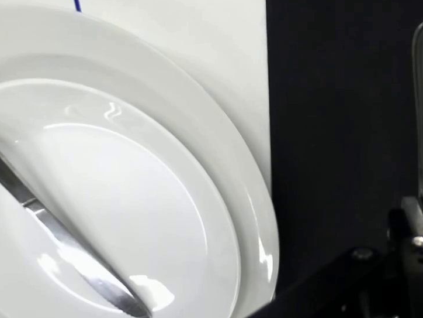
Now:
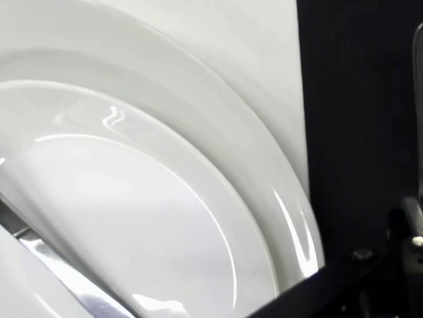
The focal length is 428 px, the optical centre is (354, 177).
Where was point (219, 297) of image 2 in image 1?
[195, 271]
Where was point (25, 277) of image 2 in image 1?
[29, 244]
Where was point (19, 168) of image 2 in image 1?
[30, 149]
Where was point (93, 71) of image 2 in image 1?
[98, 74]
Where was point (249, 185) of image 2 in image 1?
[222, 177]
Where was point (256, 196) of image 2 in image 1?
[228, 186]
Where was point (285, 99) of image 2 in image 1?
[258, 106]
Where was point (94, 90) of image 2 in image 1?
[98, 90]
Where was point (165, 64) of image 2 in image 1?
[157, 73]
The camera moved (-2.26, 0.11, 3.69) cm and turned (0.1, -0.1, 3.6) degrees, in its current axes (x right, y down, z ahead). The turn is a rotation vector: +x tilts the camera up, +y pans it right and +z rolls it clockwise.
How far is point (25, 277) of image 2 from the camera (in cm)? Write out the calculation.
Same point in image 1: (29, 244)
Lens distortion: small
Corrected for the turn = (29, 244) rotated by (-0.1, 0.1, -3.6) degrees = (35, 265)
Disparity in y = 265 - 277 = -12 px
Pixels from centre = 265 - 177 = 88 px
Depth = (focal length · move down - pixels from centre · move ahead) / disparity = (428 · 0.11 - 88 · 3.69) / (-12) = (47.08 - 324.72) / (-12) = -277.64 / (-12) = 23.1 cm
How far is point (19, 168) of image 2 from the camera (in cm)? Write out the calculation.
Same point in image 1: (30, 149)
Lens distortion: small
Corrected for the turn = (30, 149) rotated by (-0.1, 0.1, -3.6) degrees = (30, 170)
Disparity in x = 30 - 19 = 11 px
Pixels from centre = 30 - 354 = -324 px
Depth = (focal length · move right - pixels from centre · move ahead) / disparity = (428 · (-2.26) - (-324) · 3.69) / 11 = (-967.28 - (-1195.56)) / 11 = 228.28 / 11 = 20.8 cm
